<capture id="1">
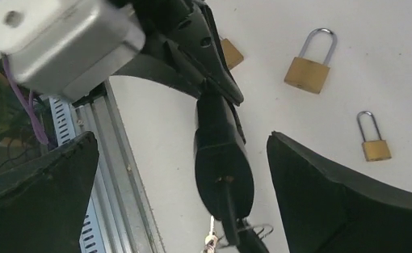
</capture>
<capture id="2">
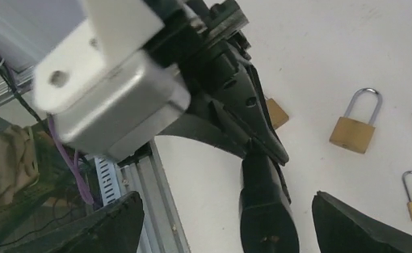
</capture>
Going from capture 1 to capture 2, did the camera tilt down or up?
Up
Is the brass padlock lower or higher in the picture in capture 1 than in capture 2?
Higher
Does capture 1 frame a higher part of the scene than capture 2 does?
No
